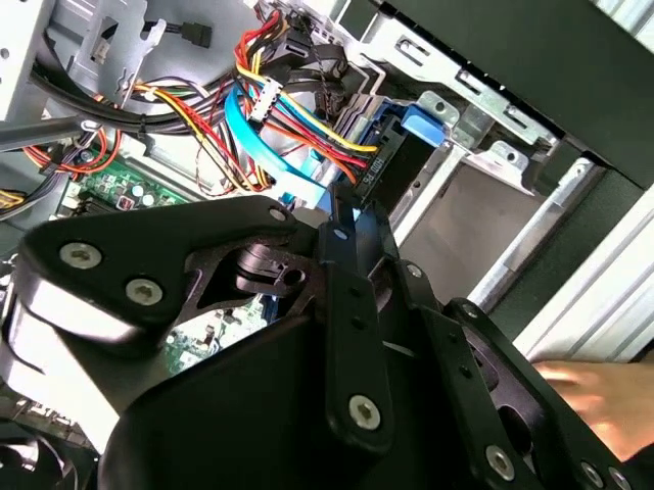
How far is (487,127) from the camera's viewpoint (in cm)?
16.3

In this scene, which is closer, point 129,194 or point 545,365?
point 129,194

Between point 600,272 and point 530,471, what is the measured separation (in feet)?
1.199

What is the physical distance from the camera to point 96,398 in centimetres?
6.3

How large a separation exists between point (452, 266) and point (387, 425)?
0.194m

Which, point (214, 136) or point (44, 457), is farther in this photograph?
point (44, 457)

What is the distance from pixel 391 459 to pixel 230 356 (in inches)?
1.32

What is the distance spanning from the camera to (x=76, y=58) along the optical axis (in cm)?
23.6

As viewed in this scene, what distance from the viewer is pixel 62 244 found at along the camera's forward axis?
70 mm

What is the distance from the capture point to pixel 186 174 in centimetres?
31.4

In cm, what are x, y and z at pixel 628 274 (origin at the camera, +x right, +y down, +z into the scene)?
(27.8, 2.8, 36.6)

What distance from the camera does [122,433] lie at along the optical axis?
5.6cm

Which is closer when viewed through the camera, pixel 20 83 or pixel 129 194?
pixel 20 83

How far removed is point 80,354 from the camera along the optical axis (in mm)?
66

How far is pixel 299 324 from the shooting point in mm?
89

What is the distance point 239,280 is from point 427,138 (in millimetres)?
92

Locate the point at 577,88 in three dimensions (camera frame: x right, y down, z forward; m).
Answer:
(0.088, -0.054, 0.140)

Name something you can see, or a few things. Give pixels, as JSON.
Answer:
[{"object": "light blue ribbon cable", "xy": [257, 153]}]
